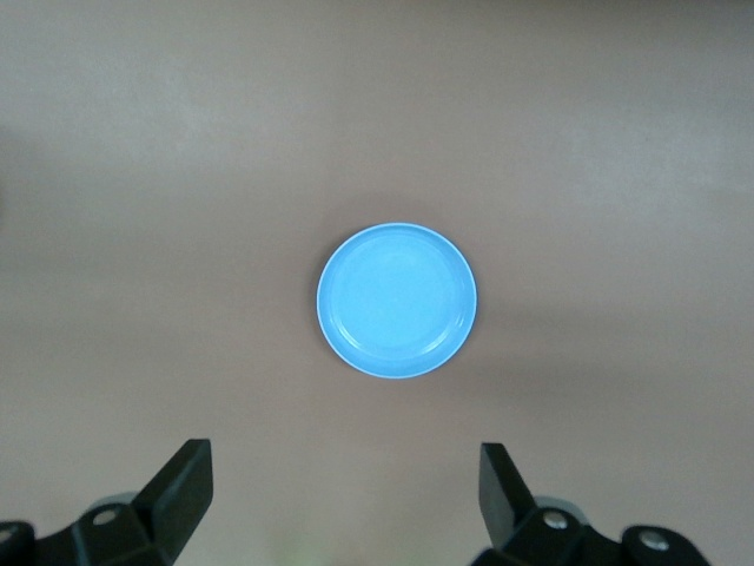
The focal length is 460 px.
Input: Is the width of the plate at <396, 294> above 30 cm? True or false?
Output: False.
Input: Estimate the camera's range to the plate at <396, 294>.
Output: Its depth is about 57.6 cm.
